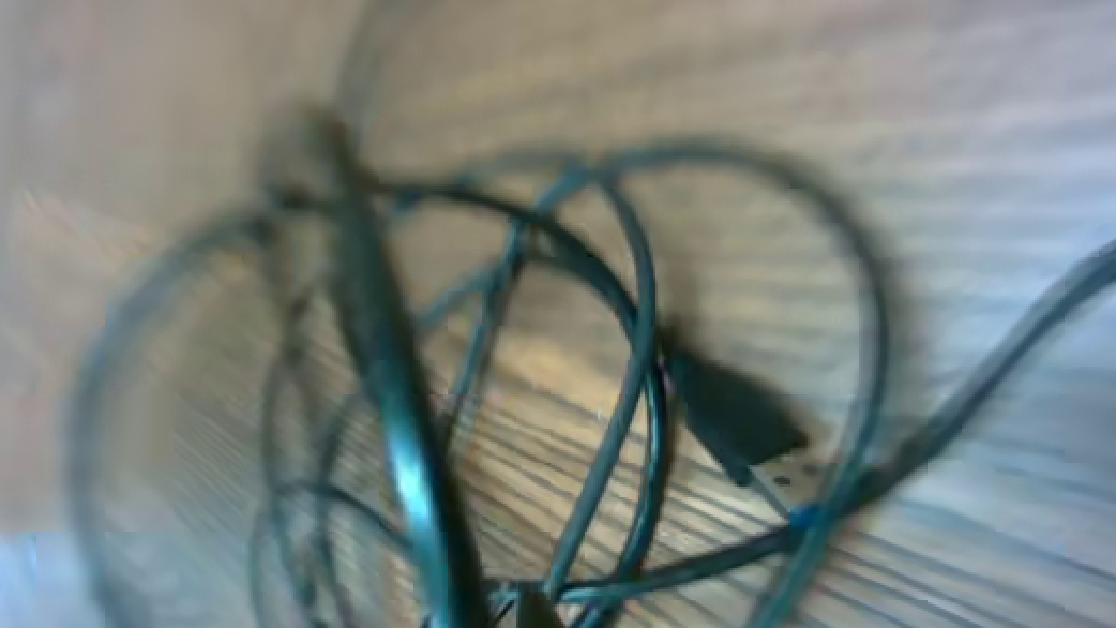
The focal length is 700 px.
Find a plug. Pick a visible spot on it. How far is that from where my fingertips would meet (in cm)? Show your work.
Where the fingertips would meet: pixel (509, 620), depth ≈ 9.5 cm
Plug: pixel (742, 423), depth ≈ 15.1 cm
Ahead = object depth − fingertip depth = 15.1 − 9.5 = 5.6 cm
Right of the fingertips ≈ 5.1 cm
Down from the fingertips ≈ -2.2 cm
Distance = √(ahead² + right² + down²) = √(5.6² + 5.1² + (-2.2)²) = 7.9 cm
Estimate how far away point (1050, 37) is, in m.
0.124
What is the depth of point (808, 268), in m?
0.150
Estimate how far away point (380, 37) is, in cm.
26.8
